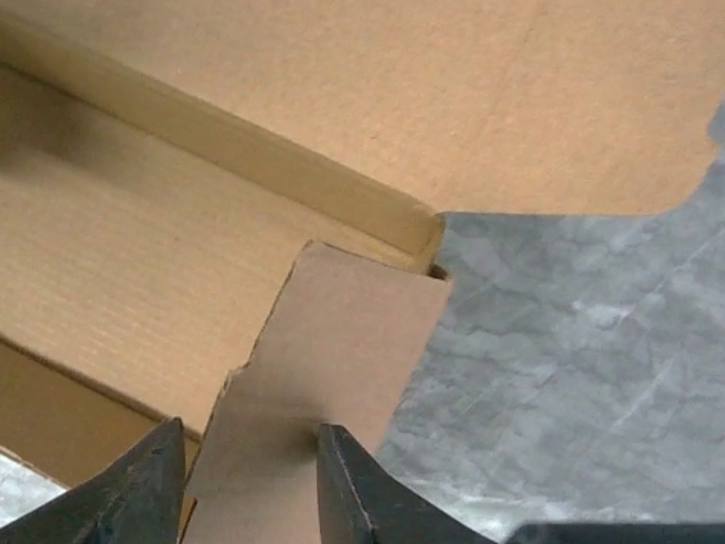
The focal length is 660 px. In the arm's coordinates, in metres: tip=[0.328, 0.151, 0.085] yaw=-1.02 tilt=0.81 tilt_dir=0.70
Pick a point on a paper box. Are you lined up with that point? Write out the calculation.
Paper box: at (137, 250)
Where the gripper would land, going straight down: (251, 437)
Gap right in the picture ~ -0.053 m
Gap up in the picture ~ 0.049 m
Picture right, in the arm's axes = (cos(yaw), sin(yaw)) = (cos(-1.02), sin(-1.02)) = (0.523, -0.852)
Picture up, in the arm's axes = (-sin(yaw), cos(yaw)) = (0.852, 0.523)
Move = gap right * picture right + gap up * picture up = -0.053 * (0.523, -0.852) + 0.049 * (0.852, 0.523) = (0.014, 0.071) m
Goal = tip + move = (0.328, 0.151) + (0.014, 0.071) = (0.342, 0.222) m
Distance to move = sqrt(0.014**2 + 0.071**2) = 0.072 m
Lined up (within 0.02 m)? 0.072 >= 0.02, so no
